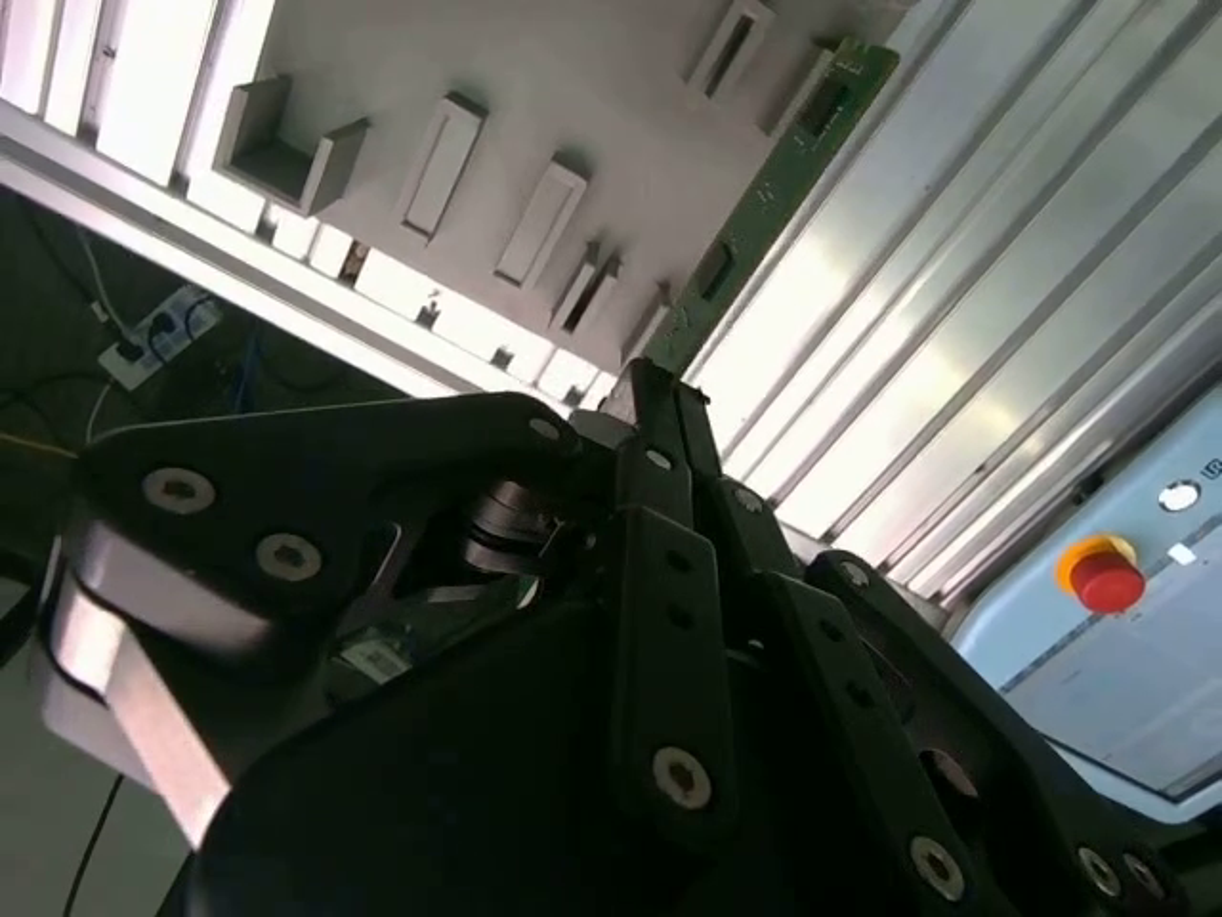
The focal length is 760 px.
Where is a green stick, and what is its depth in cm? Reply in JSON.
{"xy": [783, 182], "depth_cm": 16.5}
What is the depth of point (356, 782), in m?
0.06
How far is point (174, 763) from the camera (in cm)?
6.8
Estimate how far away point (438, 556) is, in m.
0.11
